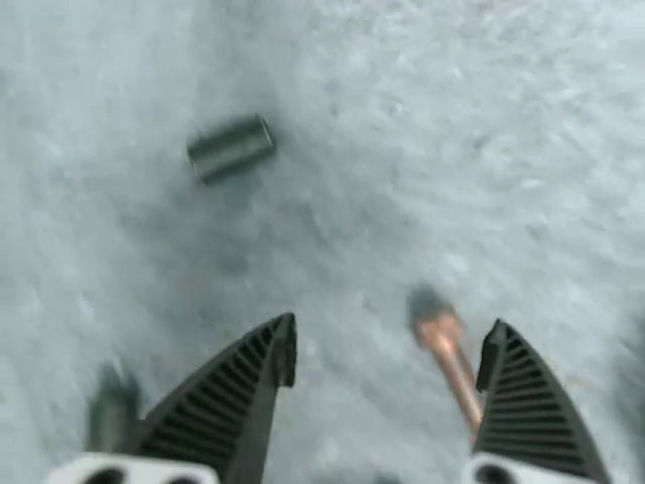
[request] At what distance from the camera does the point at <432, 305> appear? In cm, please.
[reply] 18.0
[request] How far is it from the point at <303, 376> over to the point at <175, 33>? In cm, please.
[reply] 16.8
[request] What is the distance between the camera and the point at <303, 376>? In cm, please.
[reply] 17.9
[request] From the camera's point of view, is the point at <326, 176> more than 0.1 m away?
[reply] yes
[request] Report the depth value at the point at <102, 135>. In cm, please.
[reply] 20.8
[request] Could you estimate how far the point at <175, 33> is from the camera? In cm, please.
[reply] 21.5
